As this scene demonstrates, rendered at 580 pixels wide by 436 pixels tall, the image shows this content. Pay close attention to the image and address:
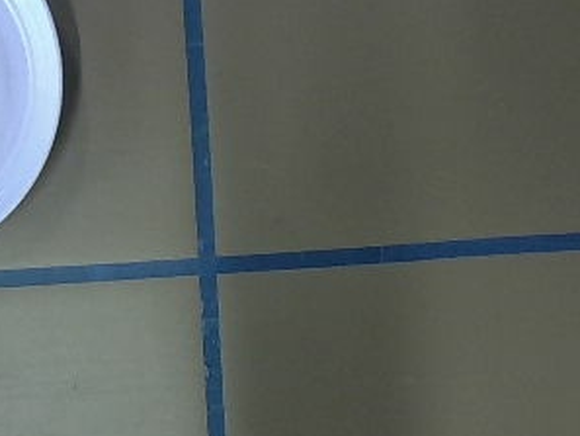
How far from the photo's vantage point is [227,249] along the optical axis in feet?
1.652

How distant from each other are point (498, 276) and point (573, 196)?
2.39 inches

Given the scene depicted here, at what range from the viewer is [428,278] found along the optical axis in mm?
517

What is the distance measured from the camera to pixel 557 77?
516 mm

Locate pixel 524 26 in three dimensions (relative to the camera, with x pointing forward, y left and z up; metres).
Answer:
(0.512, -0.128, 0.105)

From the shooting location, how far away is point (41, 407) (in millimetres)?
499

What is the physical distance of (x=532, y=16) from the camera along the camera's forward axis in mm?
512

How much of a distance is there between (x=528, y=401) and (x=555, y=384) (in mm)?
19

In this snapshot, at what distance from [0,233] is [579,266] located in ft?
1.068

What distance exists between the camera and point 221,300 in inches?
19.90

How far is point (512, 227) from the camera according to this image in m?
0.520

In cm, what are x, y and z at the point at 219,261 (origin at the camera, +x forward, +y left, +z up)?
(50.4, 3.9, -2.4)

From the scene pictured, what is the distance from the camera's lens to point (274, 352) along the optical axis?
20.11 inches

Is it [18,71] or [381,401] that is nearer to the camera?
[18,71]

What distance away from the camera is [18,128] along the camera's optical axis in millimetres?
479

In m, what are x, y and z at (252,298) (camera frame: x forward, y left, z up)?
(0.507, 0.021, -0.045)

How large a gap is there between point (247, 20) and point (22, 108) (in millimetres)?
130

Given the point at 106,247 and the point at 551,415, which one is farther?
the point at 551,415

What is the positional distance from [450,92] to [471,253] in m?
0.090

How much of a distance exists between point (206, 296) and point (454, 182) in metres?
0.152
